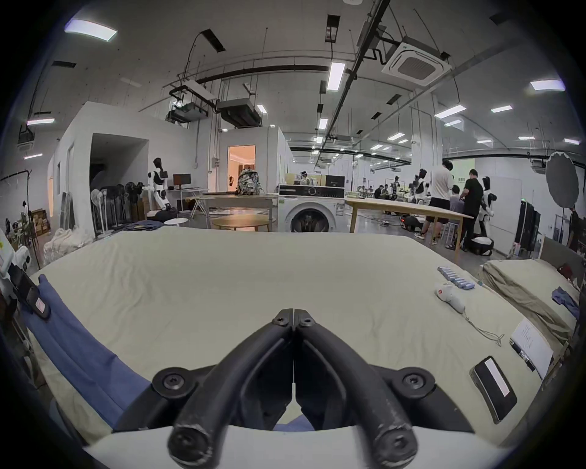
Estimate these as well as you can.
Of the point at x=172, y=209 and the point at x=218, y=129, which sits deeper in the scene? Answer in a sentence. When the point at x=172, y=209 and the point at x=218, y=129 are compared by camera distance, the farther is the point at x=218, y=129.
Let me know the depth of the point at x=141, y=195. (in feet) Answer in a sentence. The point at x=141, y=195 sits 11.6 feet from the camera.
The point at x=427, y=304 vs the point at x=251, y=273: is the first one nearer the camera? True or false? True
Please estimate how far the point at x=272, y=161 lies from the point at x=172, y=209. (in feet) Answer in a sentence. The point at x=172, y=209 lies at a distance from the point at x=272, y=161 of about 13.1 feet.
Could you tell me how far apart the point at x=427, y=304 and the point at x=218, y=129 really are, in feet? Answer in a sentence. From the point at x=427, y=304 to the point at x=218, y=129 it is 24.2 feet.
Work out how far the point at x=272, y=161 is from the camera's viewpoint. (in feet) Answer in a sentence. The distance from the camera to the point at x=272, y=161 is 19.9 feet.
